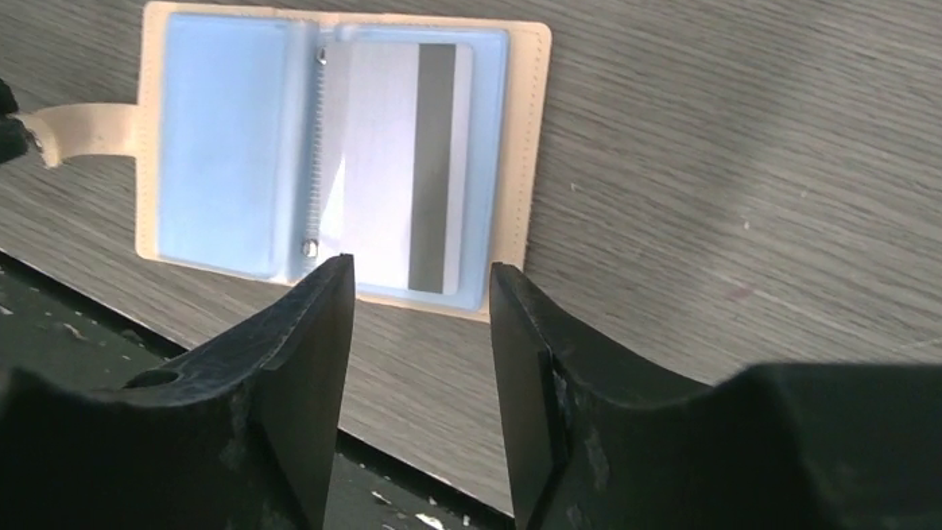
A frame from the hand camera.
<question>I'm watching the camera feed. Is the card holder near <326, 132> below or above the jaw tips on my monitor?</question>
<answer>In the frame, the card holder near <326, 132> is above the jaw tips.</answer>
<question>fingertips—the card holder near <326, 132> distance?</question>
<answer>It's 88 millimetres.</answer>
